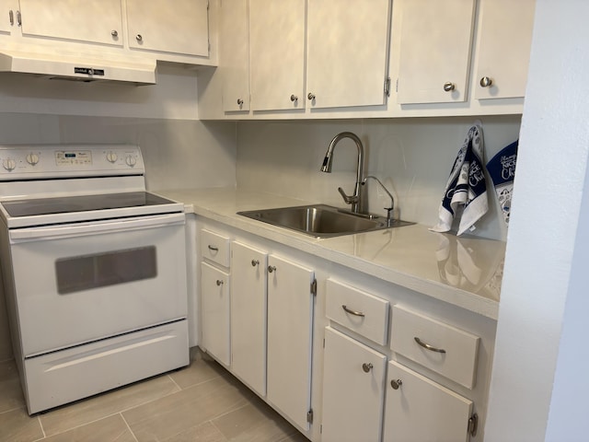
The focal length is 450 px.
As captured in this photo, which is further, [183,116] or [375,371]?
[183,116]

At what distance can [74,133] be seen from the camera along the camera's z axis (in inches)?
97.0

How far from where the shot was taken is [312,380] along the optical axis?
1673 millimetres

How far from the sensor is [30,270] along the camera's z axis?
73.1 inches

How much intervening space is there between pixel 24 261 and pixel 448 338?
1658 millimetres

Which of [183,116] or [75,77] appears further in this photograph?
[183,116]

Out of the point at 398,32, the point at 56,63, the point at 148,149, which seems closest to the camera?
the point at 398,32

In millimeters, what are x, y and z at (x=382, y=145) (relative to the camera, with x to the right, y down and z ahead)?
(398, -344, 2027)

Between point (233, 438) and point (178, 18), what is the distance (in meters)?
2.12

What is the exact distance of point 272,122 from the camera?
8.84ft

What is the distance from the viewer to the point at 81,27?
7.11 ft

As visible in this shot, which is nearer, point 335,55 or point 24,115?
point 335,55

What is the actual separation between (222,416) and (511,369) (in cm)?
157

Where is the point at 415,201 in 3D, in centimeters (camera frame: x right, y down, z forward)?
(52, -8, 191)

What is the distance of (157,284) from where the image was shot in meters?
2.21

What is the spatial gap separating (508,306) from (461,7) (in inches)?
38.3

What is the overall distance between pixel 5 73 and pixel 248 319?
67.3 inches

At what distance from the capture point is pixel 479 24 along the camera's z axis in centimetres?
129

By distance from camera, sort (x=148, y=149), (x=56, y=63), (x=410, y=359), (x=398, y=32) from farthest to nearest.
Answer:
(x=148, y=149), (x=56, y=63), (x=398, y=32), (x=410, y=359)

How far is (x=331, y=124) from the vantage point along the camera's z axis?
2297 millimetres

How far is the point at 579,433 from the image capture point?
2.65 feet

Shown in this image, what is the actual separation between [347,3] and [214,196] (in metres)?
1.32

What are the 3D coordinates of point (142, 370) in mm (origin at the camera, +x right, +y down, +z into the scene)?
(-758, 744, 2227)
